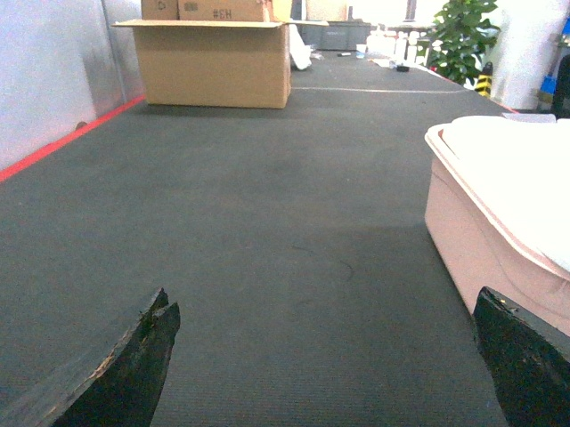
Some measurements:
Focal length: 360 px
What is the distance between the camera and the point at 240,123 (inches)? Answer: 40.3
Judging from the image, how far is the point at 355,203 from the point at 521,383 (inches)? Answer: 21.2
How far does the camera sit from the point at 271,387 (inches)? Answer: 12.5
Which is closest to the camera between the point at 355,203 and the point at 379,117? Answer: point at 355,203
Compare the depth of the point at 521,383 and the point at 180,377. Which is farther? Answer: point at 180,377
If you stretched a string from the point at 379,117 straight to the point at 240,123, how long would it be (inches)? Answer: 16.7
